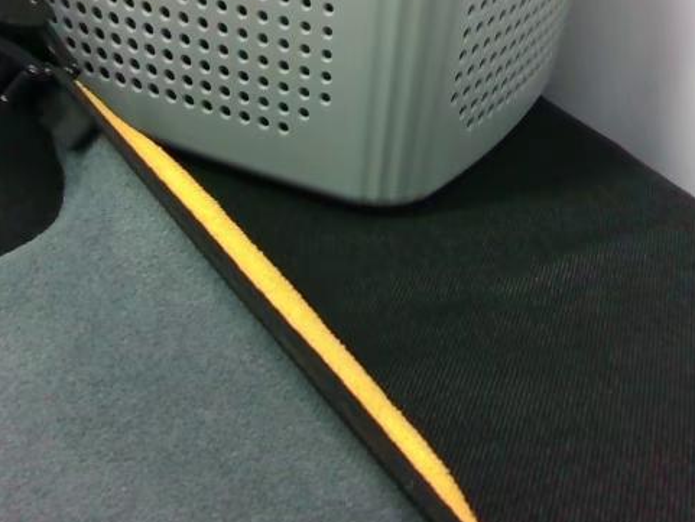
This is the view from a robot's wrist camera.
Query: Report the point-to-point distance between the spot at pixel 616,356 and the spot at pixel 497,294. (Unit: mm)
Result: about 55mm
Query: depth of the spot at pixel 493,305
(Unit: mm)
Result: about 369mm
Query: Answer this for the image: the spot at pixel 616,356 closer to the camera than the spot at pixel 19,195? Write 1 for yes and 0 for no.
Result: 1
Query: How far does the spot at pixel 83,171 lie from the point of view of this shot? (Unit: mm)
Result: about 425mm
